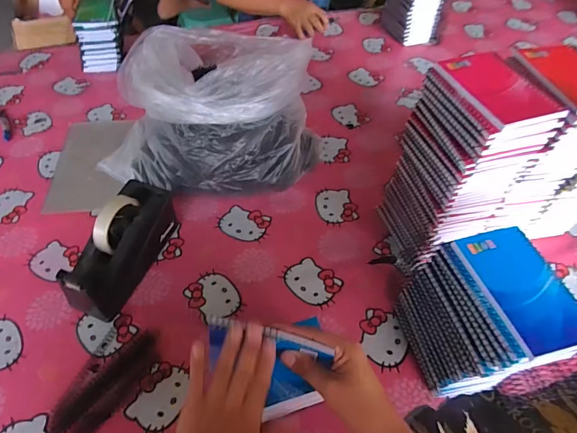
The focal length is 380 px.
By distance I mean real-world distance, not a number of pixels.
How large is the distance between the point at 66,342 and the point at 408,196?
0.559 meters

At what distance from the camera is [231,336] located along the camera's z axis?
38.1cm

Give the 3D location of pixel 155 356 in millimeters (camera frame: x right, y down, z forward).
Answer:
(-189, 198, 522)

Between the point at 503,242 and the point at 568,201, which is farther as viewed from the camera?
the point at 568,201

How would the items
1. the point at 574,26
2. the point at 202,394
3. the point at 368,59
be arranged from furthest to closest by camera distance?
1. the point at 574,26
2. the point at 368,59
3. the point at 202,394

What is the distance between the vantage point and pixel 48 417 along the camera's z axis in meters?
0.464

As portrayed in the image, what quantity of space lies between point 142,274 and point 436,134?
0.479 m

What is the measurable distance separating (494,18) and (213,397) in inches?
54.74

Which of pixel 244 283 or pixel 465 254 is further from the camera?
pixel 244 283

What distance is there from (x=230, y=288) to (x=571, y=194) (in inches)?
20.61

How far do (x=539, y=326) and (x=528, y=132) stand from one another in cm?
20.9

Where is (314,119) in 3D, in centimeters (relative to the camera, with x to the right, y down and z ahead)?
(5.8, -22.3, 88.2)

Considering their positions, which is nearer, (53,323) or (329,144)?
(53,323)

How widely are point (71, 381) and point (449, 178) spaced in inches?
22.40

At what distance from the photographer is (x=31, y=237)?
633 mm

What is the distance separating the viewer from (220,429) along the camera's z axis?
37.0 cm

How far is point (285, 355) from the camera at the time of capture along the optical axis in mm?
400

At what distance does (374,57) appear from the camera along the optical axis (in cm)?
107.7

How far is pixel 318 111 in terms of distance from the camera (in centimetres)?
89.9

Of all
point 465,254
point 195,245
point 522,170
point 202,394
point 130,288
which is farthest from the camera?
point 195,245

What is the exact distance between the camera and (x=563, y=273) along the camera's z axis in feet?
2.196

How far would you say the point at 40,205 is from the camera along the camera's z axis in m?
0.685

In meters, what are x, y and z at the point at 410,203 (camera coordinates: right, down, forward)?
(0.190, -0.021, 0.616)
